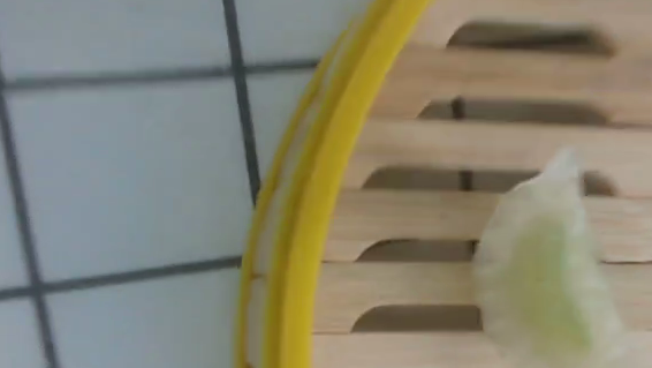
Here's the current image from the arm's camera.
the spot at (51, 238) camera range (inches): 8.7
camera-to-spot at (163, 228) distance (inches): 8.8
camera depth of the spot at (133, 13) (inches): 8.8
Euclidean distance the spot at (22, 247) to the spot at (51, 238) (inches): 0.2
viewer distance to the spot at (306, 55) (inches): 8.9
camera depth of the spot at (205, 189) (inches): 8.9
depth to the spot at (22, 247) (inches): 8.6
